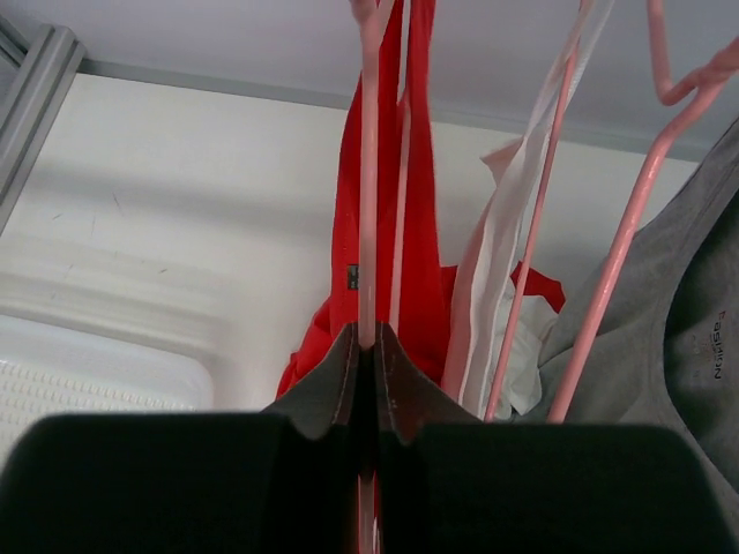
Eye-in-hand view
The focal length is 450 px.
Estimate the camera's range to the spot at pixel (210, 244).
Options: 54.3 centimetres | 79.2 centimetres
54.3 centimetres
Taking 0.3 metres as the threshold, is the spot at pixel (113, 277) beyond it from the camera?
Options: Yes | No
Yes
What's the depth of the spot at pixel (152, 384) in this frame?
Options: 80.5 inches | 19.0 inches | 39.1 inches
19.0 inches
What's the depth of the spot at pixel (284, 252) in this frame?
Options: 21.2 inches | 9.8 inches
21.2 inches
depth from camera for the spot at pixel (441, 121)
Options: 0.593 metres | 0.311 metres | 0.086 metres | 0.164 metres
0.593 metres
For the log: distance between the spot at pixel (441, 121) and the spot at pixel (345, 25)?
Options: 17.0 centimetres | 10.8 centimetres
17.0 centimetres
